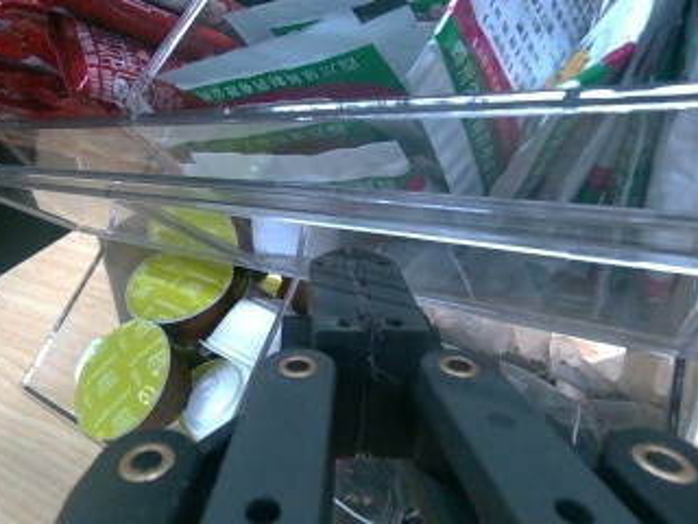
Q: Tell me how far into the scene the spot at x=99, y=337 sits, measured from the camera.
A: Roughly 24.7 cm from the viewpoint.
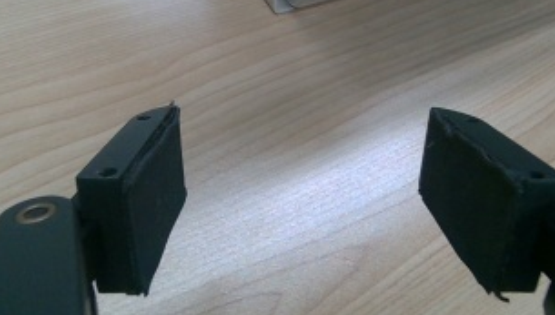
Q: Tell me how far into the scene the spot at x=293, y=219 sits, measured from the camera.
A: Roughly 16.4 cm from the viewpoint.
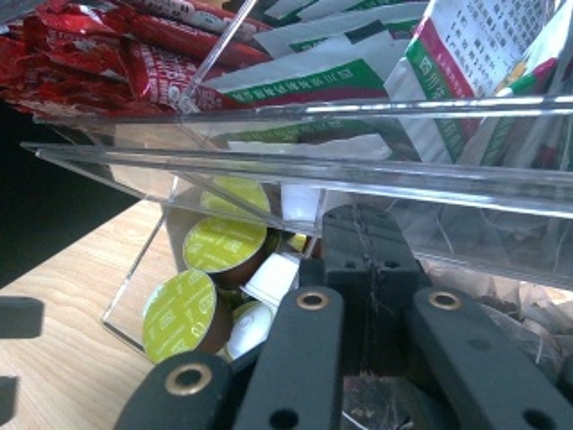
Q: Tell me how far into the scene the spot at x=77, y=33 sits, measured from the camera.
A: Roughly 14.8 cm from the viewpoint.
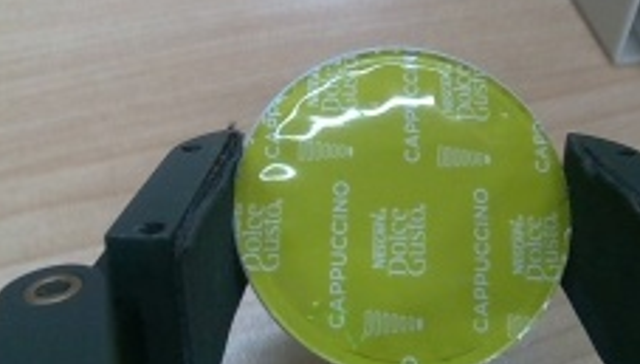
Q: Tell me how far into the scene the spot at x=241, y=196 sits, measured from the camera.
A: Roughly 8.8 cm from the viewpoint.
